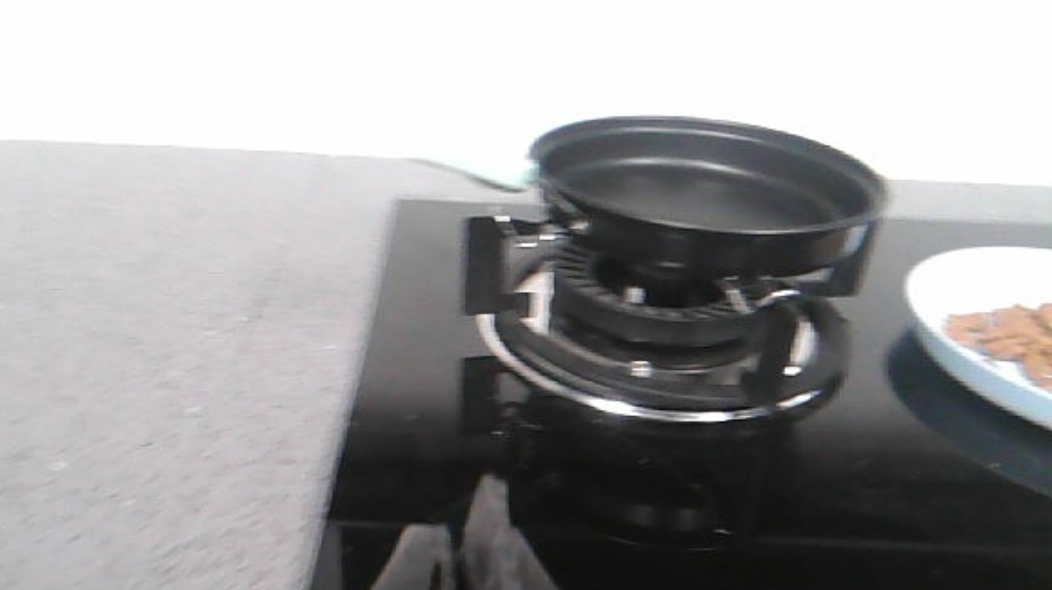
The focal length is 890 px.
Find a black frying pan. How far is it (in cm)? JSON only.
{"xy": [671, 193], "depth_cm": 46.5}
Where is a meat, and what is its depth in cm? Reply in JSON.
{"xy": [1009, 333], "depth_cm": 44.6}
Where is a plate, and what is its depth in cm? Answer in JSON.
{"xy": [982, 278], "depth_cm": 49.9}
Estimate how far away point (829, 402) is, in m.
0.411
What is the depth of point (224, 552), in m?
0.321
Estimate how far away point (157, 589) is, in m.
0.305
